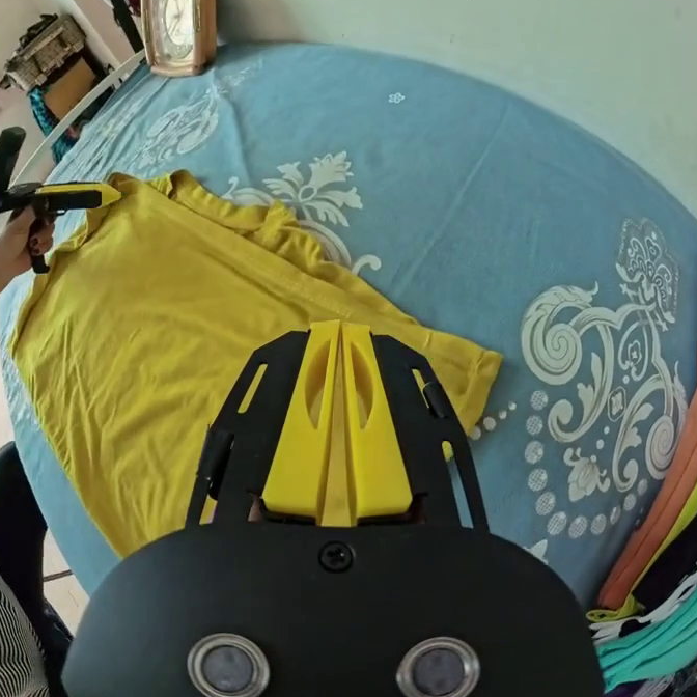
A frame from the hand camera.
Which sits in front relative to the camera, point x=193, y=426 or point x=261, y=230? Answer in a sentence.
The closer one is point x=193, y=426.

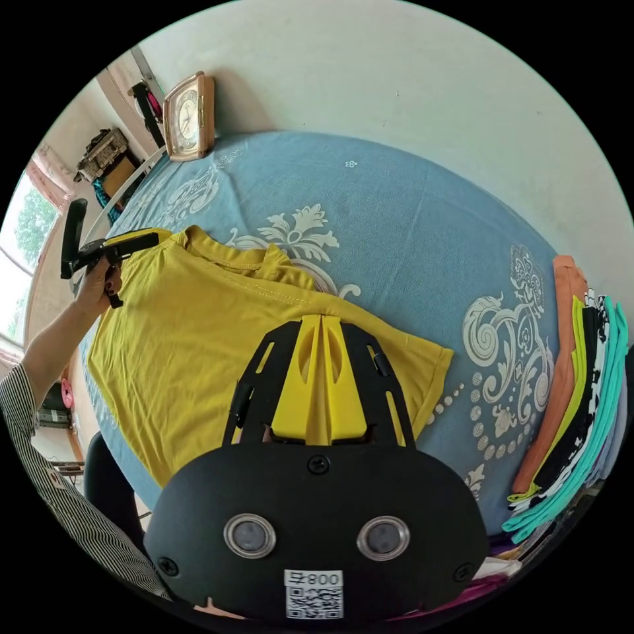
Which sits in front relative to the camera, point x=431, y=382 or point x=426, y=313? Answer in a sentence.
The closer one is point x=431, y=382.

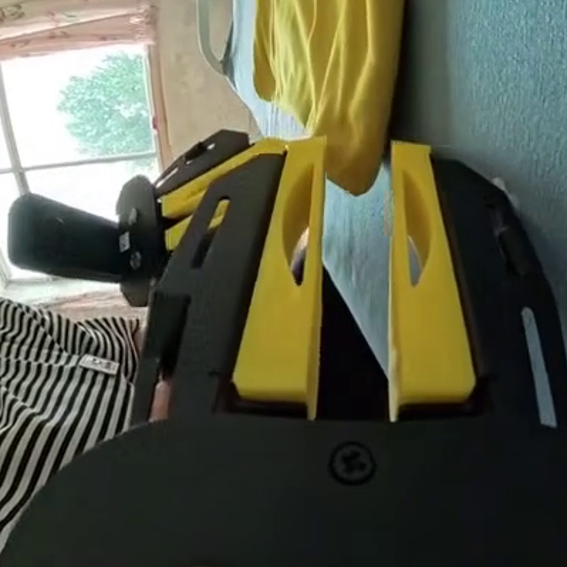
Which sits in front relative to the camera, point x=57, y=181 or point x=259, y=343? Answer in a sentence.
The closer one is point x=259, y=343.

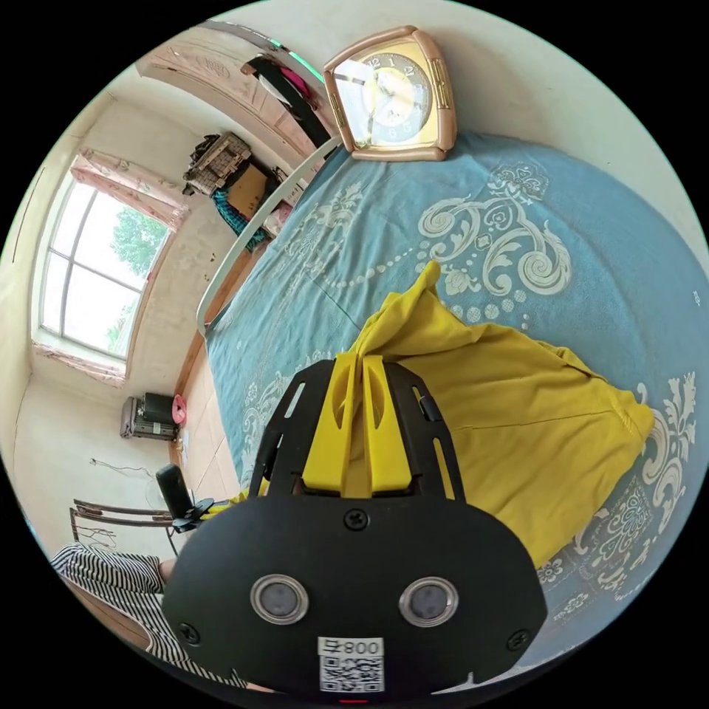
Which sits in front relative to the camera, point x=291, y=252 or point x=223, y=235? Answer in a sentence.
The closer one is point x=291, y=252.

